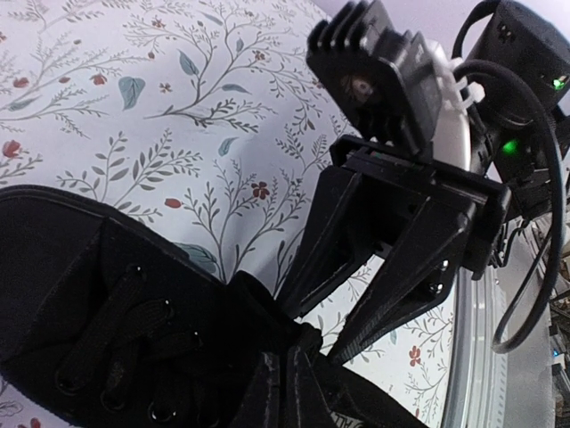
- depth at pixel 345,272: 16 centimetres
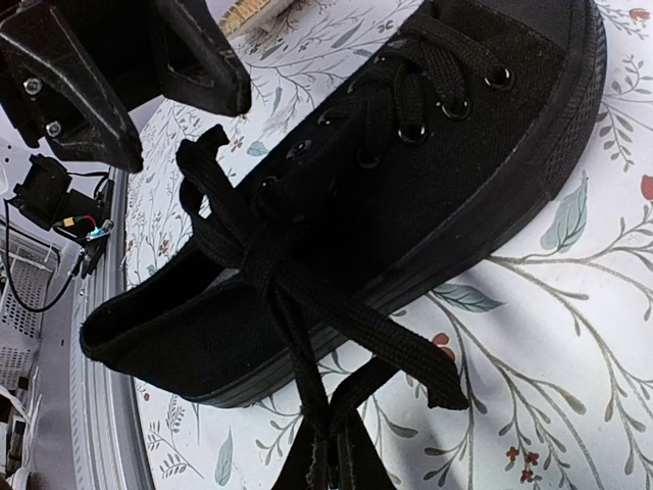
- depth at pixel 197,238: 9 centimetres
